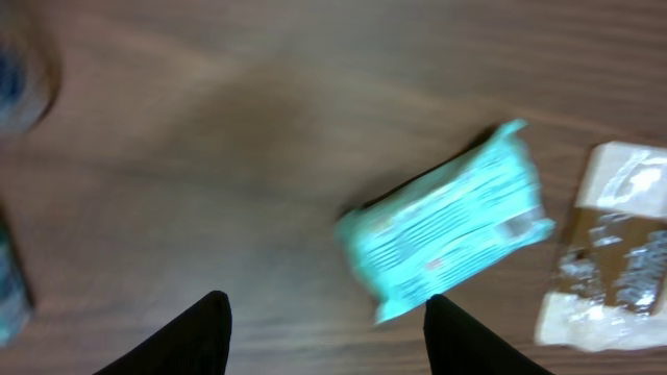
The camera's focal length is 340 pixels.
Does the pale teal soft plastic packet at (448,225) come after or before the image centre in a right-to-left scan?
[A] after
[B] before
[B] before
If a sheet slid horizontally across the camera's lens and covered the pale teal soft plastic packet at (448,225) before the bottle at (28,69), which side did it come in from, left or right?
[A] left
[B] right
[B] right
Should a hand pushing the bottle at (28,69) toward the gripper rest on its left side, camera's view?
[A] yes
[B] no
[A] yes
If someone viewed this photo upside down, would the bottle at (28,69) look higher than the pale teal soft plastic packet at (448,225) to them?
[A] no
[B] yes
[A] no
